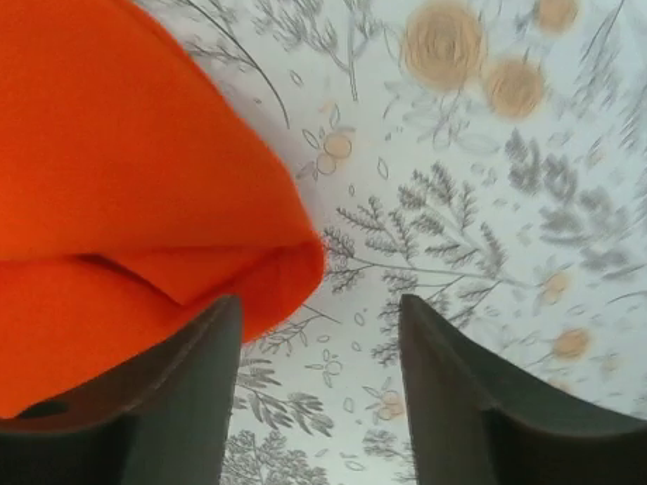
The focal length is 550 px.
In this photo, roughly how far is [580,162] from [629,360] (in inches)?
4.81

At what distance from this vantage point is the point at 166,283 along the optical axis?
21.4cm

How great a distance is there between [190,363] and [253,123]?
169mm

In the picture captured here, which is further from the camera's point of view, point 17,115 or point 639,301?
point 639,301

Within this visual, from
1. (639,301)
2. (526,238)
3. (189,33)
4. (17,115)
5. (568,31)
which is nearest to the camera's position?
(17,115)

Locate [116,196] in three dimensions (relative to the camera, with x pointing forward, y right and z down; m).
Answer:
(0.198, -0.075, -0.017)

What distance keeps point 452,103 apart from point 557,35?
2.31 inches

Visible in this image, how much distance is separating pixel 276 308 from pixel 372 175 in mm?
82

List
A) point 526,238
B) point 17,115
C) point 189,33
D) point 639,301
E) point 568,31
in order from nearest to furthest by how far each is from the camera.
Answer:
point 17,115
point 189,33
point 568,31
point 526,238
point 639,301

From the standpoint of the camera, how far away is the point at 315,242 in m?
0.225

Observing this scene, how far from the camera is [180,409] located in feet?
0.287

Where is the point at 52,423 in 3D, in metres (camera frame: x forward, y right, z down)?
(0.064, -0.032, 0.021)

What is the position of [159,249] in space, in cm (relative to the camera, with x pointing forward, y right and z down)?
(20.9, -6.2, 0.3)

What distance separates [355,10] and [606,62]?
0.411 feet

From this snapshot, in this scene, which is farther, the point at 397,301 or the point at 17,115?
the point at 397,301

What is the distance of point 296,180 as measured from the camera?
0.257 meters

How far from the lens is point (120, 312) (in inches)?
8.41

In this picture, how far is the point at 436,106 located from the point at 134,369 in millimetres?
203

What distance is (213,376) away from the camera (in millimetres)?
111

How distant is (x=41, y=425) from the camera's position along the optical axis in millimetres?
65

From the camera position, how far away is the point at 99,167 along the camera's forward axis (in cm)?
19.6

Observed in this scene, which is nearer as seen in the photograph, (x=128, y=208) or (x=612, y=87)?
(x=128, y=208)

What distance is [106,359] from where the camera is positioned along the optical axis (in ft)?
0.707
